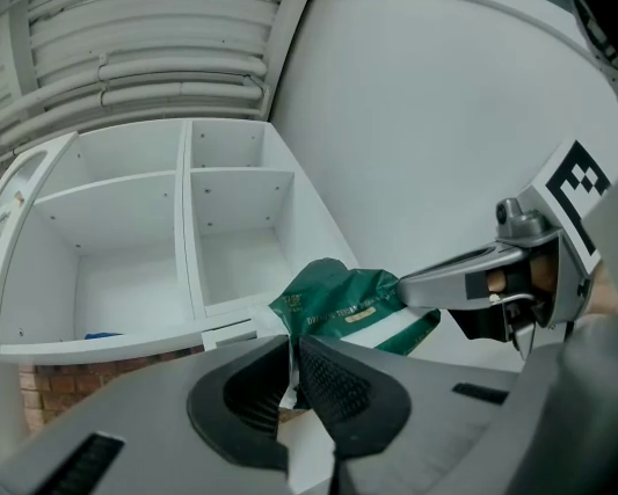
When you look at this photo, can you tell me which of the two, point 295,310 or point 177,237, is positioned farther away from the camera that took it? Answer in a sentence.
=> Checking point 295,310 against point 177,237, the farther from the camera turns out to be point 177,237.
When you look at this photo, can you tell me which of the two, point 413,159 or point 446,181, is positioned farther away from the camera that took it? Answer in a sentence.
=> Checking point 413,159 against point 446,181, the farther from the camera turns out to be point 413,159.
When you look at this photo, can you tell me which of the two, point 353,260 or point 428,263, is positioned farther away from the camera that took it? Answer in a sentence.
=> Checking point 353,260 against point 428,263, the farther from the camera turns out to be point 428,263.
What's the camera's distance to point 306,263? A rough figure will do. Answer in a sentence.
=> The camera sees point 306,263 at a depth of 0.47 m.
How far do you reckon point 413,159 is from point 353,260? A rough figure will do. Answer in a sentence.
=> The distance from point 413,159 to point 353,260 is 0.41 m.
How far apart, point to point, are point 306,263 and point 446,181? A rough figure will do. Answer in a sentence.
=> The Euclidean distance from point 306,263 to point 446,181 measures 0.46 m.
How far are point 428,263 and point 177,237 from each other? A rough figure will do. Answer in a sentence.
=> Between point 428,263 and point 177,237, the distance is 0.65 m.
